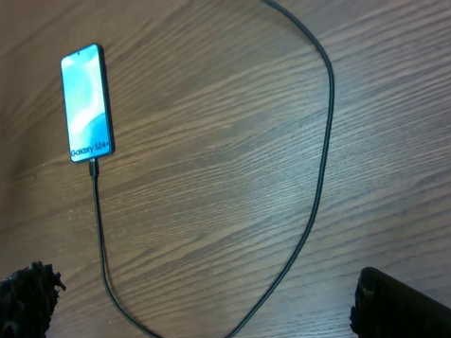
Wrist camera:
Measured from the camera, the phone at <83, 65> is 43 cm away.
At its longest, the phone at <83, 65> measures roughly 16 cm.
